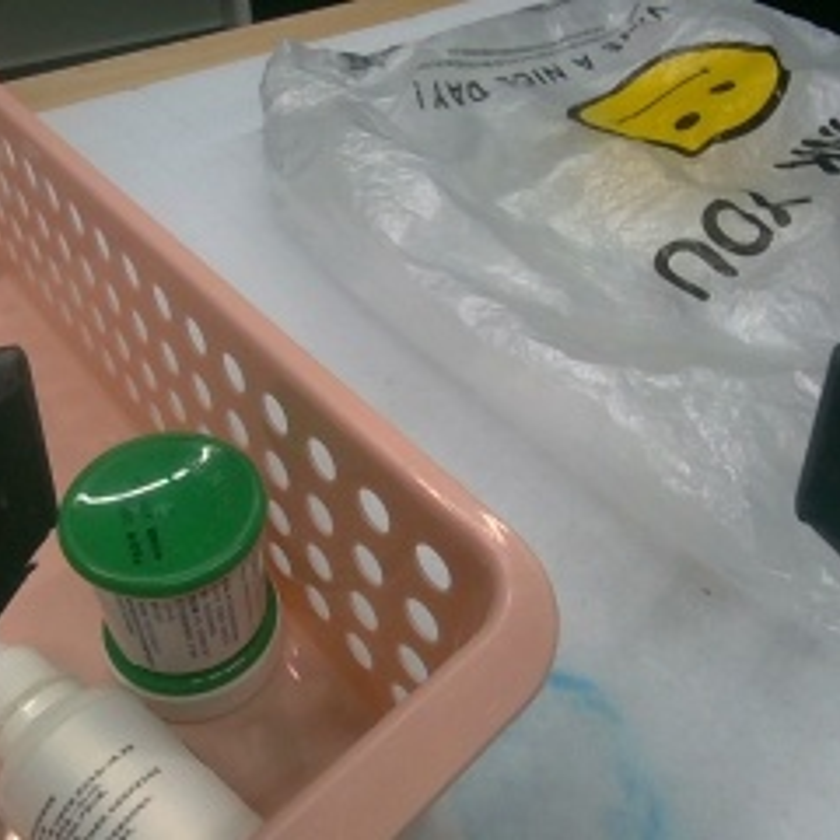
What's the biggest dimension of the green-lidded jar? Estimated 2.5 inches.
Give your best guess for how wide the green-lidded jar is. 1.3 inches, roughly.
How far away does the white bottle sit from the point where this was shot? Roughly 5.3 inches from the viewpoint.
